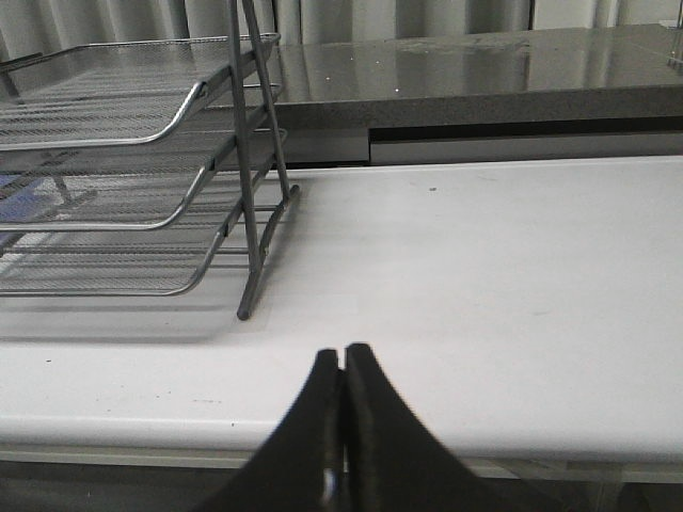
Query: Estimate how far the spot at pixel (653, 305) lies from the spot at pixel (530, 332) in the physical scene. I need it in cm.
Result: ~10.9cm
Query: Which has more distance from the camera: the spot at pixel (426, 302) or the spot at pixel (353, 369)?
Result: That's the spot at pixel (426, 302).
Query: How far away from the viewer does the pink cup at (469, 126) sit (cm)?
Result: This photo doesn't show any pink cup.
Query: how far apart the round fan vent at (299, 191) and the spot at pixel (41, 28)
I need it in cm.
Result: The camera can't see the round fan vent from here.
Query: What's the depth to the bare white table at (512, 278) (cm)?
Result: Close to 47.5cm.
